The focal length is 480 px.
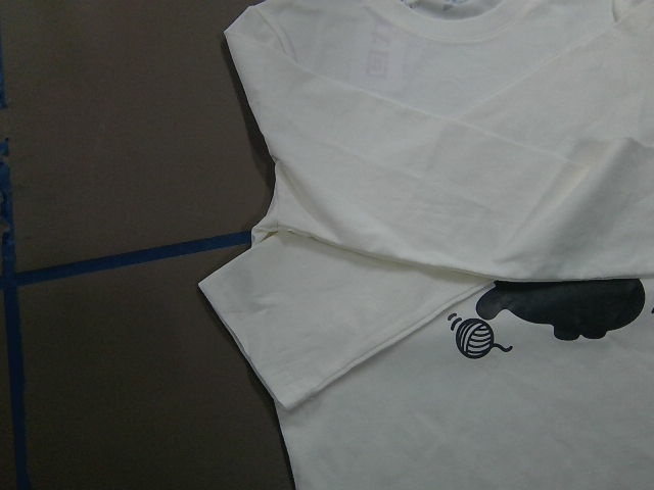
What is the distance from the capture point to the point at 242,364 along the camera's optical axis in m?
0.35

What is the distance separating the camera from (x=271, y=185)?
15.34 inches

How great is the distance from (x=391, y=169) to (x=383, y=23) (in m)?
0.15

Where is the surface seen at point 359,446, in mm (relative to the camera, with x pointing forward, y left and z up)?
(340, -23, -142)

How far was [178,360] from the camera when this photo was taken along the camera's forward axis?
0.34 metres

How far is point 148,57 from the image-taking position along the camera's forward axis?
0.41 metres

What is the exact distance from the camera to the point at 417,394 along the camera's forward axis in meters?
0.35

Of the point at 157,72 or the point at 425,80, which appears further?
the point at 425,80

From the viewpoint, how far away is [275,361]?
1.147 ft

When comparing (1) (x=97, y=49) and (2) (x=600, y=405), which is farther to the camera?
(1) (x=97, y=49)

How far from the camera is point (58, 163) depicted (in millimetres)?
371

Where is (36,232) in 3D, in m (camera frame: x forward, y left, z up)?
(0.354, 0.218, 0.012)

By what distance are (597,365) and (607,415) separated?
0.04 m

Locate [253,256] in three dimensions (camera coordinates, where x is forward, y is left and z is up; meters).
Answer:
(0.370, 0.057, -0.007)

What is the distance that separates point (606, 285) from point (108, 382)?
0.40m

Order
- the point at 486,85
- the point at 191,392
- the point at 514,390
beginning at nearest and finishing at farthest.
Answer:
the point at 191,392
the point at 514,390
the point at 486,85

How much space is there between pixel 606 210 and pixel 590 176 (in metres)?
0.04

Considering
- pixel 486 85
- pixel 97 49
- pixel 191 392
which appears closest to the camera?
pixel 191 392

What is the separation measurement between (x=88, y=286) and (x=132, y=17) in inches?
9.50

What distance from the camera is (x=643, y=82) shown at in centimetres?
47.3

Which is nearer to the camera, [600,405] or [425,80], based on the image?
[600,405]

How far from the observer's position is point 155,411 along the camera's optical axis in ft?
1.08

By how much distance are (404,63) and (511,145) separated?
0.407 feet
